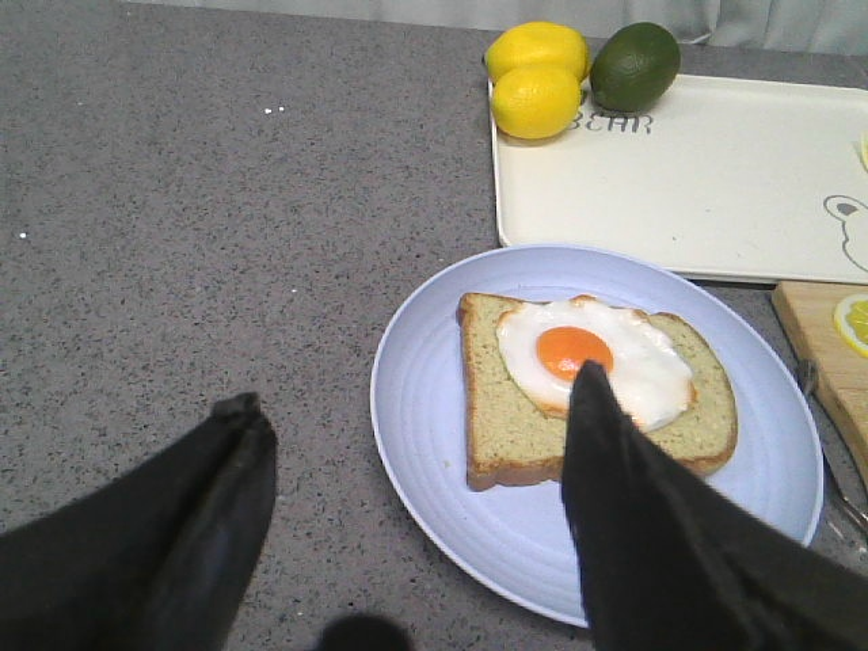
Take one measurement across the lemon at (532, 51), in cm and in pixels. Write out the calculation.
True size ≈ 8.5 cm
Endpoints: (486, 53), (589, 50)
Size in pixels = √((589 − 486)² + (53 − 50)²) = 103 px
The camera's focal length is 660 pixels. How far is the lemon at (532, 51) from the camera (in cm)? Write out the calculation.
Depth = focal length × true size ÷ size in pixels = 660 × 8.5 ÷ 103 = 54.5 cm
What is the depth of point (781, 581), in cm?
6.8
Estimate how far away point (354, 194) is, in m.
0.487
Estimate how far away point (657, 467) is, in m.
0.090
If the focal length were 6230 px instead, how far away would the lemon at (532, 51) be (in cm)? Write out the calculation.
Depth = focal length × true size ÷ size in pixels = 6230 × 8.5 ÷ 103 = 514.1 cm
